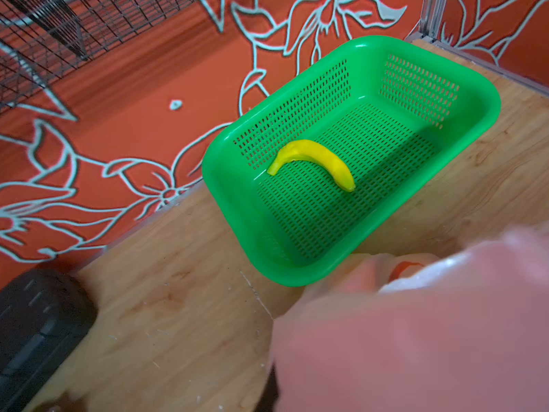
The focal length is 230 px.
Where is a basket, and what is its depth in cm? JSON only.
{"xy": [396, 107], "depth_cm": 42.6}
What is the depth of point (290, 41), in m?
0.403
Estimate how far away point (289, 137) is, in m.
0.424
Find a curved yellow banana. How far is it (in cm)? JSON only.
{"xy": [303, 149], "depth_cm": 39.5}
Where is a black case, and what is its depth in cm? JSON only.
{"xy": [35, 321], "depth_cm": 31.0}
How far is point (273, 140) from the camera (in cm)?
40.9
